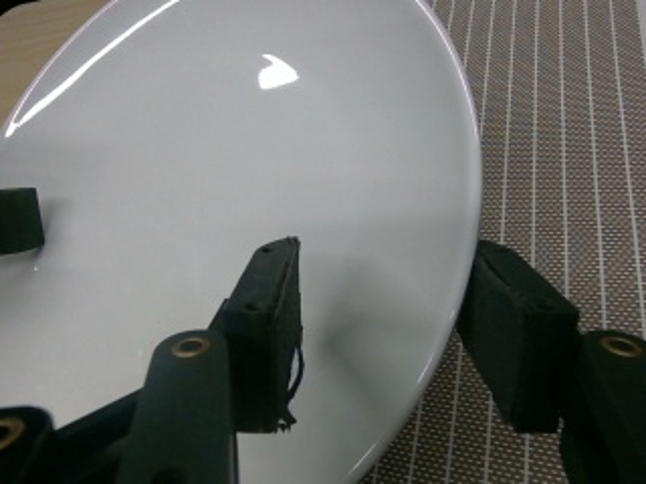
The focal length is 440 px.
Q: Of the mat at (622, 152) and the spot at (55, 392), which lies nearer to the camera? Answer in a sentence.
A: The spot at (55, 392) is closest.
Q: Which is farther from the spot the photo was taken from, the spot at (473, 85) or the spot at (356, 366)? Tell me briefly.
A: Probably the spot at (473, 85).
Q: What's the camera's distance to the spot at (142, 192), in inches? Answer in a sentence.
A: That's 6.4 in.
